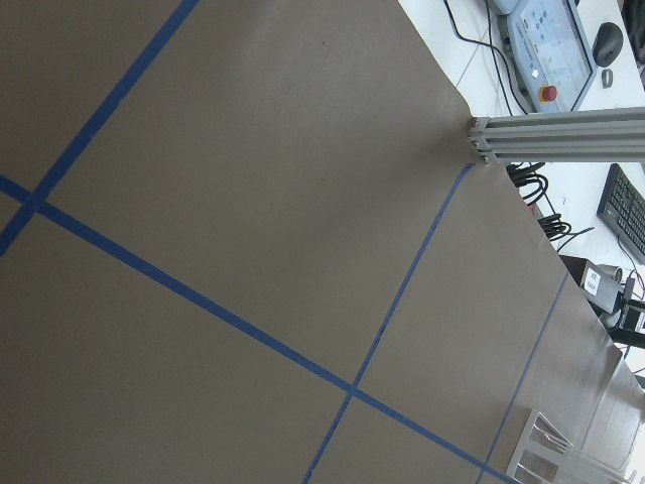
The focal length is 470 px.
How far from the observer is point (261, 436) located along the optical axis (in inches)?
19.56

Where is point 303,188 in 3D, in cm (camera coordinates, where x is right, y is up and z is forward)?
(-2.0, 5.9, 48.8)

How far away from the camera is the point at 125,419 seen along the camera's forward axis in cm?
40.3

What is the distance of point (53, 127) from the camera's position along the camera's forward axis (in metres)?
0.341

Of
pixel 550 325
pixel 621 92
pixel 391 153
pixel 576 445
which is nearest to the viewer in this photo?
pixel 391 153

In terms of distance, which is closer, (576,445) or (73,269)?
(73,269)

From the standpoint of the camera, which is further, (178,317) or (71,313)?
(178,317)

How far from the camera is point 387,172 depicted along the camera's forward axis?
0.560 metres

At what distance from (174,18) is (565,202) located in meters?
0.973

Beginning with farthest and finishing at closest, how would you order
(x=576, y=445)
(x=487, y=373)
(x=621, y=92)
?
(x=621, y=92) > (x=576, y=445) > (x=487, y=373)

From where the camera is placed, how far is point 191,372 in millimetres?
437

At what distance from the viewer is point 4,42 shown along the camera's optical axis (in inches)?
12.44

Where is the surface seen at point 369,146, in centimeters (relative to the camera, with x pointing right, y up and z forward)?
(5.3, 11.2, 53.7)

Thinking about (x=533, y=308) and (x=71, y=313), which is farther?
(x=533, y=308)

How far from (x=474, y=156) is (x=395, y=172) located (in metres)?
0.160

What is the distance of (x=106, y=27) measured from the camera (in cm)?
35.3

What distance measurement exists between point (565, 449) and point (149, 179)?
1.045 m

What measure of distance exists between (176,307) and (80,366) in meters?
0.088

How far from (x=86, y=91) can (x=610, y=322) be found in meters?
1.352

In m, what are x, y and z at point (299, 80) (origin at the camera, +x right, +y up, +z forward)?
(-0.023, 0.163, 0.466)

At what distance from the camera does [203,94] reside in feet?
1.336

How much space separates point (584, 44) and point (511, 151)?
552 mm

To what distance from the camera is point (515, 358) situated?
0.820 m
